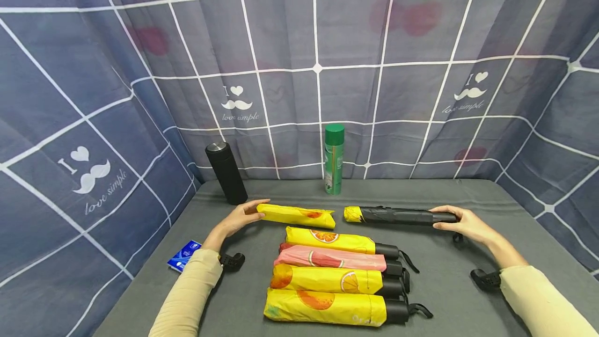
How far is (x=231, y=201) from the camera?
2.256 ft

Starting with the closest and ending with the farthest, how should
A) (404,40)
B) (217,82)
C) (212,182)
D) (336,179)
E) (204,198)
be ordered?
1. (404,40)
2. (217,82)
3. (336,179)
4. (204,198)
5. (212,182)

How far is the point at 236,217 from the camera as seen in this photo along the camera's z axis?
531mm

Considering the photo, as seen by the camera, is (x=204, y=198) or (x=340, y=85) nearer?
(x=340, y=85)

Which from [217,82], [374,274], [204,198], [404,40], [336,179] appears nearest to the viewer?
[374,274]

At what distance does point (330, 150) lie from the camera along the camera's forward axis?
58.6cm

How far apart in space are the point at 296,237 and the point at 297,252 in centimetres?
4.5

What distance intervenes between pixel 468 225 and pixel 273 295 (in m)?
0.447

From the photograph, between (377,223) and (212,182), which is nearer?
(377,223)

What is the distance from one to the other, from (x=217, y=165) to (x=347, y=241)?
15.92 inches

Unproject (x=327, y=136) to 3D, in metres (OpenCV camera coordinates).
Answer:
(0.068, -0.092, 0.573)

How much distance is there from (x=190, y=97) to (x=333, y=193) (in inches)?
20.32

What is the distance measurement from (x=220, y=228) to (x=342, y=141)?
0.384m

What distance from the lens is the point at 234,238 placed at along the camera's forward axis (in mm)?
581

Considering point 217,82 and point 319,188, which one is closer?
point 217,82

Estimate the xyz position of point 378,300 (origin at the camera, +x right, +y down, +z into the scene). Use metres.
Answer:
(0.142, 0.272, 0.400)

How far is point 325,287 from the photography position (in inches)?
16.79

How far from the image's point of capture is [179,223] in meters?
0.639

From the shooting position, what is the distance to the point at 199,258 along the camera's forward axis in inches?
17.28

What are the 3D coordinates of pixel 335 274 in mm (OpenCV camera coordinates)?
(67, 237, 435)

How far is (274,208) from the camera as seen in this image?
56.2cm

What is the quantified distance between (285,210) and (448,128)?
53.3 centimetres

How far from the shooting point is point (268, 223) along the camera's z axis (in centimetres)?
60.8
